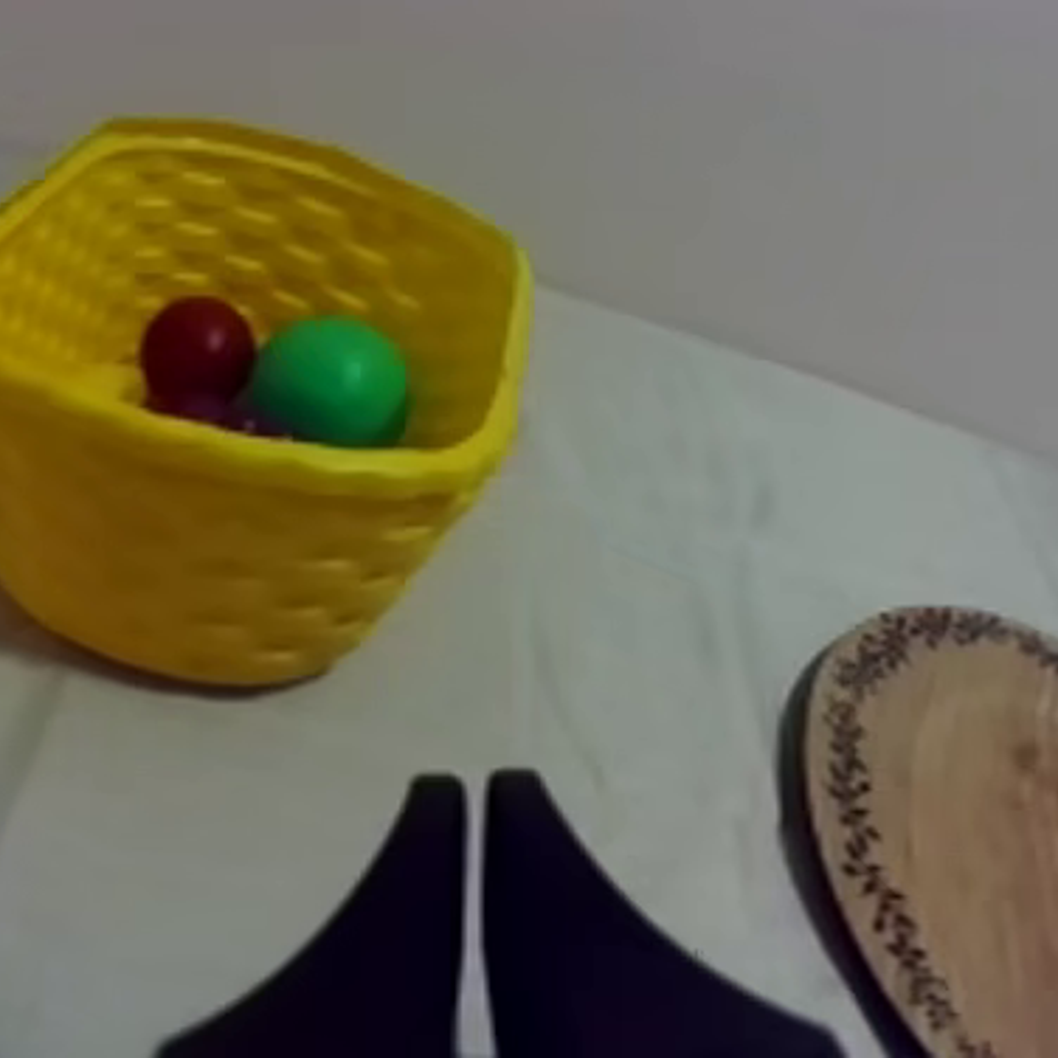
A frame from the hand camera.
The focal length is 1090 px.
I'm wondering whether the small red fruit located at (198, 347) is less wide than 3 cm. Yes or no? No
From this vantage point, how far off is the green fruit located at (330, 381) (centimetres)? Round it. Around 41 cm
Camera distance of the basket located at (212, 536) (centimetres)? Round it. Around 29 cm
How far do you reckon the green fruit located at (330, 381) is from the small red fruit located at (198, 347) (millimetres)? Around 58 mm
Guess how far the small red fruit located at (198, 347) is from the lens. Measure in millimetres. Around 421 mm
